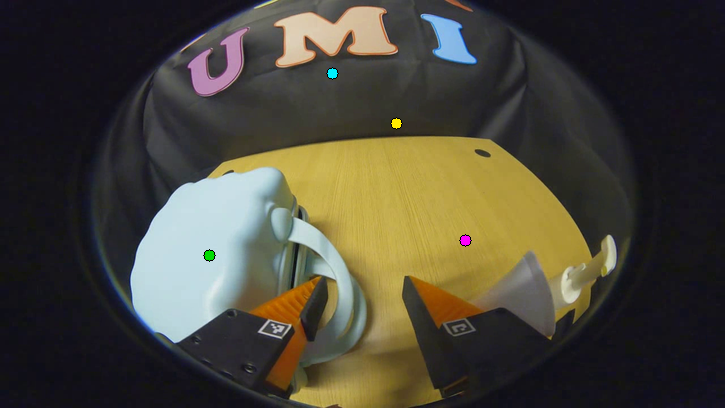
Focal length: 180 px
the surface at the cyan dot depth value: 37.6 centimetres
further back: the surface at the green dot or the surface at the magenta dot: the surface at the magenta dot
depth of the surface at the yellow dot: 52.4 centimetres
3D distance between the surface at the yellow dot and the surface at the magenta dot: 46.4 centimetres
